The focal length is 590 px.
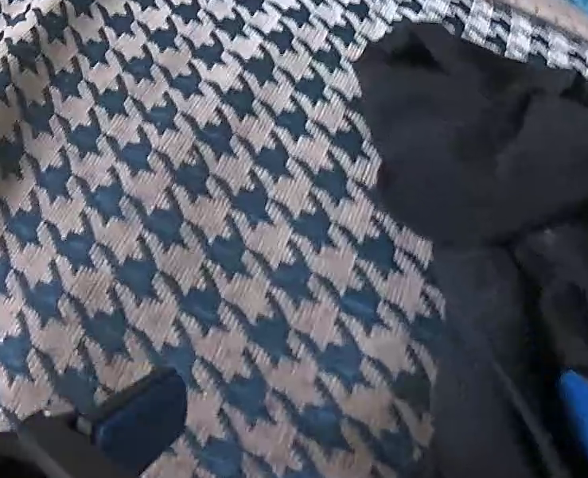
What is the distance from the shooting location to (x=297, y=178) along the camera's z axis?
225 mm

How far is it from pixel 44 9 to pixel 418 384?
0.228 m

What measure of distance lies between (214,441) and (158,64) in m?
0.161

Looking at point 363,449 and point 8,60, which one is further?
point 8,60

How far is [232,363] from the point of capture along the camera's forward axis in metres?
0.184

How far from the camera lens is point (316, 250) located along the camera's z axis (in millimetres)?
209

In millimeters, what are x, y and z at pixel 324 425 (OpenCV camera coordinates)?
(8, 57, 177)

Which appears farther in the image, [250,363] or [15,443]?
[250,363]

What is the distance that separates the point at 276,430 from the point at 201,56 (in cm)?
16.5

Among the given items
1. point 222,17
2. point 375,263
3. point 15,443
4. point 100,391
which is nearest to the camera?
point 15,443

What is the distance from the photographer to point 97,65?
0.244 m

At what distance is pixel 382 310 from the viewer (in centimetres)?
19.9

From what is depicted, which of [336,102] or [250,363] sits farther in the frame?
[336,102]

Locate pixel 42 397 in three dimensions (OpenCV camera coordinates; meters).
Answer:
(-0.077, 0.047, 0.164)

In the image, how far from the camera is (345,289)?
0.202 meters

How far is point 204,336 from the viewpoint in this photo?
7.37 inches

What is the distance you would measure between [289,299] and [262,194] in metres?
0.043

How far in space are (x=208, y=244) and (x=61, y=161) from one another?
6.9 centimetres

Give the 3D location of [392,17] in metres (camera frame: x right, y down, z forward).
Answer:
(0.049, -0.115, 0.289)

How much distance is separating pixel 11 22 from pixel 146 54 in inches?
2.88

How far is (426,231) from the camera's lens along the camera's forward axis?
20.9 cm

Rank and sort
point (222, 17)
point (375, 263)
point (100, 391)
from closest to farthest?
point (100, 391)
point (375, 263)
point (222, 17)

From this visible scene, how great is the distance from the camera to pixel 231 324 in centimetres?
19.1
